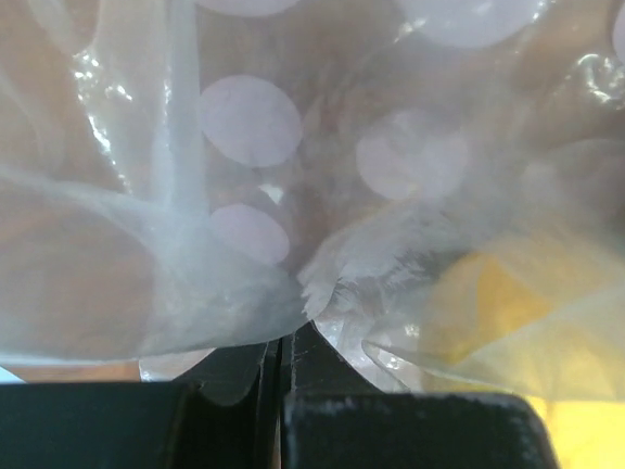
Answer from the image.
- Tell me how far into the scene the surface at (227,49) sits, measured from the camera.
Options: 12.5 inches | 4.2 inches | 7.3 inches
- 4.2 inches
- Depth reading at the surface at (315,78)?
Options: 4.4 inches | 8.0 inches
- 4.4 inches
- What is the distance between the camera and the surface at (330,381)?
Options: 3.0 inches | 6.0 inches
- 3.0 inches
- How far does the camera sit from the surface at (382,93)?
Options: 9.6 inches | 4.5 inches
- 4.5 inches
